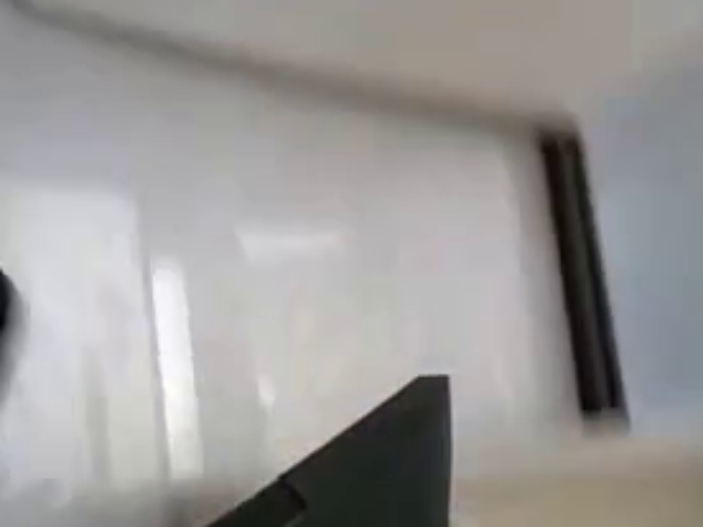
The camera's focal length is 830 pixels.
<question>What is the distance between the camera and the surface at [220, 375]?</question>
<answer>0.386 m</answer>
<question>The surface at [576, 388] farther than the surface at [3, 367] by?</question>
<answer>0.109 m</answer>
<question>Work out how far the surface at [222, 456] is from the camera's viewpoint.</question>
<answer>0.377 m</answer>
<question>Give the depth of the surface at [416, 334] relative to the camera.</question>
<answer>0.427 m</answer>
